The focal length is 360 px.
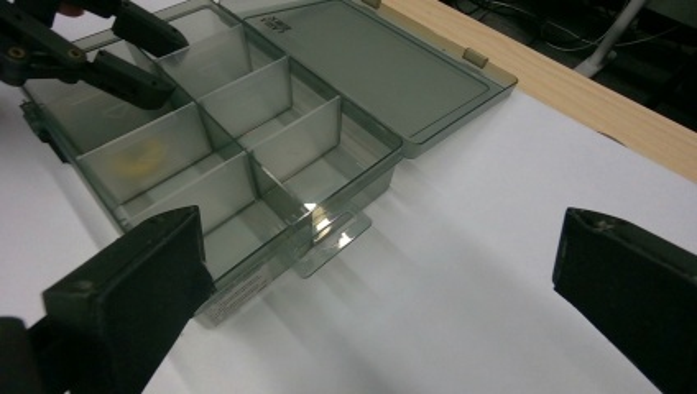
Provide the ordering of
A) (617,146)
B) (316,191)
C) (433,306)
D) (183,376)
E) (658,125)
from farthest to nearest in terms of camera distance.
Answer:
(658,125), (617,146), (316,191), (433,306), (183,376)

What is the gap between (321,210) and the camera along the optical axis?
161 mm

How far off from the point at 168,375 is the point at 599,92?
1.264ft

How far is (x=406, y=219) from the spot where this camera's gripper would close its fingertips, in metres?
0.098

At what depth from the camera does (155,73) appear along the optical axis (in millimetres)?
218

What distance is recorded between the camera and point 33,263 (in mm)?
181

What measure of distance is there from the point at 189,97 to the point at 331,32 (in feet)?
0.512

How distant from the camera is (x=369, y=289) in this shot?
7.19 inches

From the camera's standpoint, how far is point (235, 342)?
165mm

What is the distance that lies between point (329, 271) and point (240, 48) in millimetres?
171

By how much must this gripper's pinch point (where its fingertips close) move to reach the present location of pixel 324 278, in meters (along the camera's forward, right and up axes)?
(0.072, -0.021, -0.036)

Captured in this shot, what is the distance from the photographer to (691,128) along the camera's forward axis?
4.005 ft

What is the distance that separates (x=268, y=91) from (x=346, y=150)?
6.2 centimetres

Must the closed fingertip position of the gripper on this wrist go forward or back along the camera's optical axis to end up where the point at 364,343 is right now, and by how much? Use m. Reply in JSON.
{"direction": "forward", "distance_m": 0.055}

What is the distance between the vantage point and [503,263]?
19.4 centimetres

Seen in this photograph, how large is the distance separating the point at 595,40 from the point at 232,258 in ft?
5.871

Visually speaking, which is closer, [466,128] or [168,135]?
[168,135]

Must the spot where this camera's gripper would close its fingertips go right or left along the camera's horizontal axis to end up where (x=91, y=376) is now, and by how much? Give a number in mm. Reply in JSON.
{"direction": "left", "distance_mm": 49}

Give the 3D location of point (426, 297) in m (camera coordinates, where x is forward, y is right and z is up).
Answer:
(0.181, 0.040, -0.052)

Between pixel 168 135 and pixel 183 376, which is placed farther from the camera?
pixel 168 135

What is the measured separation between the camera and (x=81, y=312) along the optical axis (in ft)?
0.175

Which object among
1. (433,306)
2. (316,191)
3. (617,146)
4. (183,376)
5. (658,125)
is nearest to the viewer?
(183,376)

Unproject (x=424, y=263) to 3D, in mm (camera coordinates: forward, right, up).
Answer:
(192, 42, -36)

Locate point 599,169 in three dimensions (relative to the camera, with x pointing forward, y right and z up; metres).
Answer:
(0.234, 0.166, 0.017)

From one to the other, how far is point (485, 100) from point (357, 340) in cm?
18.1

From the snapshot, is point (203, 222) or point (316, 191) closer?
point (203, 222)

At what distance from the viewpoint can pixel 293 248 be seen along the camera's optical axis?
156mm
